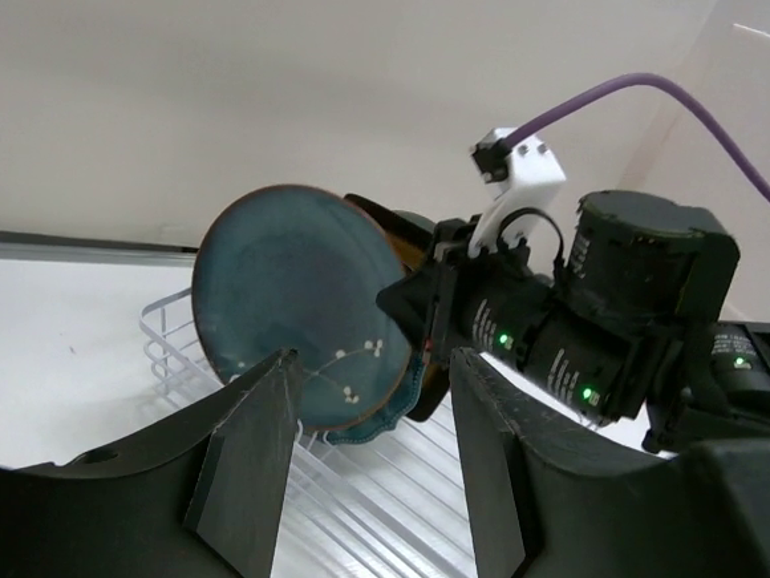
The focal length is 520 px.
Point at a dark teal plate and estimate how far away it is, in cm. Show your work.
Pixel: (294, 265)
Endpoints: (297, 186), (304, 425)
Apparent span = √((304 − 297)² + (425 − 186)²) = 239 px
True span ≈ 21.3 cm
Distance = focal length × true span ÷ apparent span = 520 × 21.3 ÷ 239 = 46.3 cm
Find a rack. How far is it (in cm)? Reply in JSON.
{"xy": [373, 517], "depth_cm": 49.7}
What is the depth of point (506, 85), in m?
0.76
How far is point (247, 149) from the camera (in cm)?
67.4
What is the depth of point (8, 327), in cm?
52.4
